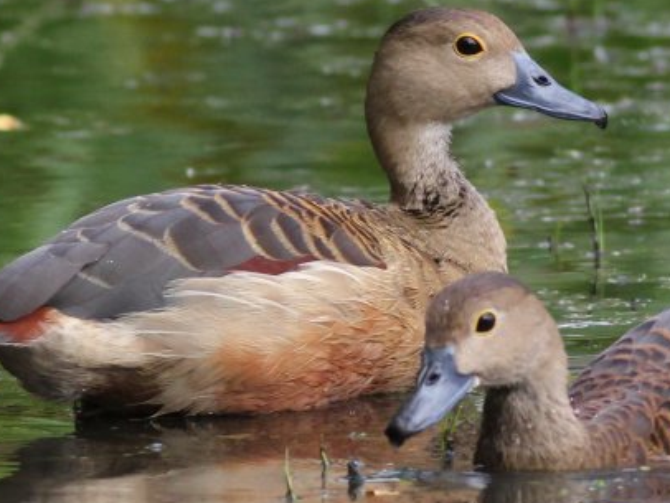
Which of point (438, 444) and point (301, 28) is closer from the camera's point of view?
point (438, 444)

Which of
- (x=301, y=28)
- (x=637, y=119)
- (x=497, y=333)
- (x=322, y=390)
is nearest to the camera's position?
(x=497, y=333)

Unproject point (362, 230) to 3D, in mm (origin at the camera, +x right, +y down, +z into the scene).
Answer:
(92, -73, 17674)

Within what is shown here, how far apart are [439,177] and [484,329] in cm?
436

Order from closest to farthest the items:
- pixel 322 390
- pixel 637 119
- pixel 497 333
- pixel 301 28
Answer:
pixel 497 333 → pixel 322 390 → pixel 637 119 → pixel 301 28

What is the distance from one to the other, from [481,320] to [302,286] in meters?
2.43

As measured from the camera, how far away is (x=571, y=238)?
21.1 m

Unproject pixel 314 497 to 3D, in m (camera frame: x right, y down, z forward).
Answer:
(-0.06, 0.69, 14.57)

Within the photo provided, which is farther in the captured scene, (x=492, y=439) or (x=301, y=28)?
(x=301, y=28)

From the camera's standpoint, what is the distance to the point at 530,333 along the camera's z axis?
14.7 metres

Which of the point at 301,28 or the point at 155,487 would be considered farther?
the point at 301,28

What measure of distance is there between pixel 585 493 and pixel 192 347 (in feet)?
7.97

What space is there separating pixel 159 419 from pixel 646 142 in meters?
7.99

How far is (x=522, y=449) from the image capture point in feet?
48.9

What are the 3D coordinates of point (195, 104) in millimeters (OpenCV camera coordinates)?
(-721, -759, 27024)

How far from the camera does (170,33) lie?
101 ft

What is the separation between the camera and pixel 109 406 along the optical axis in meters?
16.9

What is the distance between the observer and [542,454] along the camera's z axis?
1486 cm

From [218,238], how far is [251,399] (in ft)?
1.84

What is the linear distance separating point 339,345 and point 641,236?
4077 mm

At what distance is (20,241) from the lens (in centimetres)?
2146

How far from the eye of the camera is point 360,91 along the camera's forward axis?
27.3 m

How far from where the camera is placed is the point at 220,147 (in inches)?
978
